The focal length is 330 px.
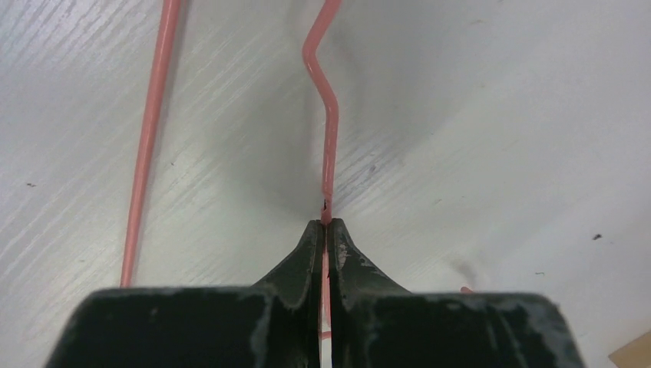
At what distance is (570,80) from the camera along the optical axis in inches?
5.82

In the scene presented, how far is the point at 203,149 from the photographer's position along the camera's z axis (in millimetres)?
124

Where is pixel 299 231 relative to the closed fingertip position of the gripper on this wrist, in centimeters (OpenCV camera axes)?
(-1.3, 0.3, 0.7)

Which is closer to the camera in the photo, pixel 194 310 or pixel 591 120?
pixel 194 310

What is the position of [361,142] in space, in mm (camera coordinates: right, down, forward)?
(13, -18, 138)

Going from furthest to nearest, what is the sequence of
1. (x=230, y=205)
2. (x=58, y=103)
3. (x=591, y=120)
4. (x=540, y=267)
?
(x=540, y=267) → (x=591, y=120) → (x=230, y=205) → (x=58, y=103)

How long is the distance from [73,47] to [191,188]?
58 mm

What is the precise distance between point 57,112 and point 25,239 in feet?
0.185

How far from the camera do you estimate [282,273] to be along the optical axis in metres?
0.085

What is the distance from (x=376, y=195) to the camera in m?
0.156

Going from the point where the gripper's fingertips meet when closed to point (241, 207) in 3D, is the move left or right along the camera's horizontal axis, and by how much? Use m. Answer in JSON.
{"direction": "left", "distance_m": 0.036}

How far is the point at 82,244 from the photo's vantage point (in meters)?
0.133

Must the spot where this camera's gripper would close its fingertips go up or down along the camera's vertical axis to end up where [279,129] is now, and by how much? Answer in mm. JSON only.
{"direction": "up", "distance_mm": 40}

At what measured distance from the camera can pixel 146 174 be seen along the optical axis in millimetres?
123

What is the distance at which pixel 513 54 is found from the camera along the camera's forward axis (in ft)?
0.439

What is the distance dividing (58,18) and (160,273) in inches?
4.10

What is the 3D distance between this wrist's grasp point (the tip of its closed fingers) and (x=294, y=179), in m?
0.027

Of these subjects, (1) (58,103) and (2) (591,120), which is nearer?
(1) (58,103)

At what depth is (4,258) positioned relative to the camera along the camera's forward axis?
128 mm

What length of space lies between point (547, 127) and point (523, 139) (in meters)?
0.013

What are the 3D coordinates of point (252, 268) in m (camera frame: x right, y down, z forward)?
(-0.038, 0.041, 0.162)

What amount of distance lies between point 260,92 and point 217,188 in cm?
4.4

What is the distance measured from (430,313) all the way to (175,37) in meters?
0.108

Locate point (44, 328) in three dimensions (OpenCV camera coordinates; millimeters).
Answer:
(-131, 66, 150)

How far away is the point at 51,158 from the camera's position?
112 millimetres

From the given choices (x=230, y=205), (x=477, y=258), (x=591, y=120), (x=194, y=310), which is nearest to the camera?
(x=194, y=310)

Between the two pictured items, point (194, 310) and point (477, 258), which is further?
point (477, 258)
